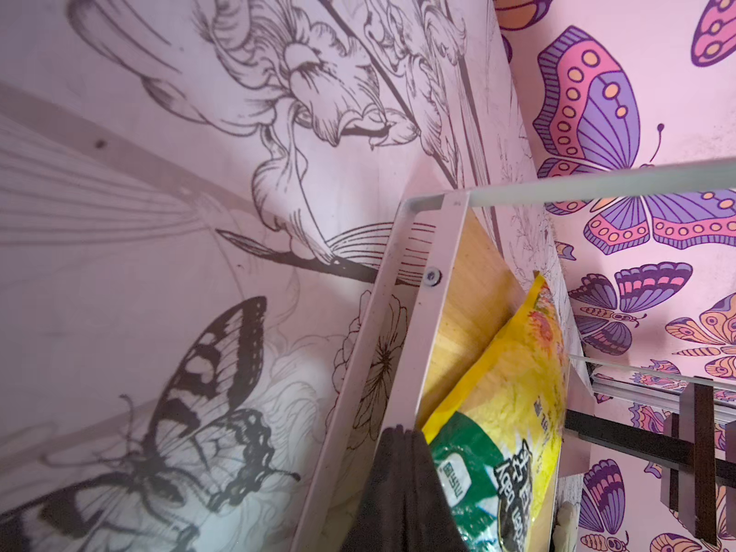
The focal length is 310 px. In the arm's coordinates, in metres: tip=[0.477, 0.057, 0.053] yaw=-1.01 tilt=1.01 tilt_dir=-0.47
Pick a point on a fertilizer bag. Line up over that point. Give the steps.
Fertilizer bag: at (512, 391)
Spot straight below the gripper: (331, 414)
Offset right in the image ≈ 0.059 m
Offset up in the image ≈ 0.001 m
Image right, in the arm's axes = (cos(yaw), sin(yaw)) = (cos(-1.01), sin(-1.01)) = (0.532, -0.847)
Image up, in the arm's axes = (-sin(yaw), cos(yaw)) = (0.847, 0.532)
Move = offset right · image right + offset up · image up = 0.059 · (0.532, -0.847) + 0.001 · (0.847, 0.532) = (0.032, -0.049) m
Target = tip + move = (0.477, 0.057) + (0.032, -0.049) = (0.509, 0.008) m
Distance to move = √(0.032² + (-0.049)²) = 0.059 m
Already lined up (within 0.02 m)? 0.059 ≥ 0.02, so no
